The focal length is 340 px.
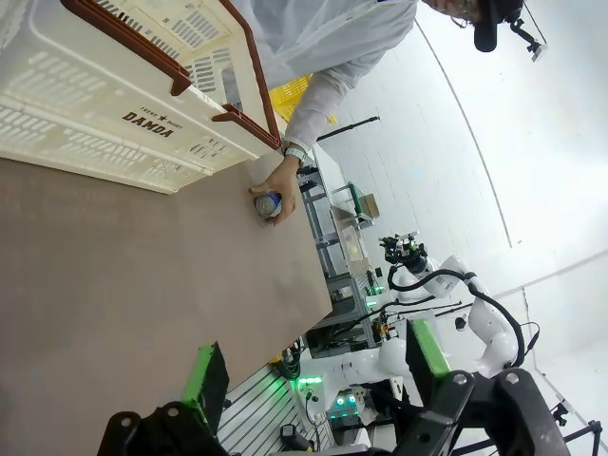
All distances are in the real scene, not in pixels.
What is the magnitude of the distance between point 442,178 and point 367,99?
1318 mm

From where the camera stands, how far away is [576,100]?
10.140 feet

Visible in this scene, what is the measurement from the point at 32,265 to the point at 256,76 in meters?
0.41

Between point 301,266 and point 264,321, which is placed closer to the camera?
point 264,321

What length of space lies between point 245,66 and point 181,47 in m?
0.13

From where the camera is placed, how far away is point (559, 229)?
3372 mm

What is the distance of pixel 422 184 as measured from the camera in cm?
385.9

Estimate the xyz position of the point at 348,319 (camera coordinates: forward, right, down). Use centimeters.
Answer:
(263.2, 39.1, 65.9)

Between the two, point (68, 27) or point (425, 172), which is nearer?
point (68, 27)

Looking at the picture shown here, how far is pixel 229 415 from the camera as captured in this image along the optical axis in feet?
2.38

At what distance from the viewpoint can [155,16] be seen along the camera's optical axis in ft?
1.37

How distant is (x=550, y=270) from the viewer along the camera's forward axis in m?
3.44

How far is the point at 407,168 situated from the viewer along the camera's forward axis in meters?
3.89

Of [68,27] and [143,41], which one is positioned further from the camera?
[143,41]

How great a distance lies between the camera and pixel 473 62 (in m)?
3.49

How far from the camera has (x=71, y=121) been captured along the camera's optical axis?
26.6 cm

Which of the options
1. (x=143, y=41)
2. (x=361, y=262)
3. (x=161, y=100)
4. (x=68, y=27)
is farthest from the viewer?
(x=361, y=262)

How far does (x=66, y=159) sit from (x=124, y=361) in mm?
255

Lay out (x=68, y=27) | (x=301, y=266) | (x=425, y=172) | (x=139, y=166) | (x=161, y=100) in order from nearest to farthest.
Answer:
1. (x=68, y=27)
2. (x=161, y=100)
3. (x=139, y=166)
4. (x=301, y=266)
5. (x=425, y=172)

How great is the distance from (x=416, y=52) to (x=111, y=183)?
429.9 centimetres

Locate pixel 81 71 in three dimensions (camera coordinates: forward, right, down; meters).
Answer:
(0.213, -0.172, -0.130)

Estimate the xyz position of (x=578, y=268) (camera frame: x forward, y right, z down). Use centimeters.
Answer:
(331.6, 353.3, 41.3)

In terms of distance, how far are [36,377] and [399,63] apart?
4465 millimetres
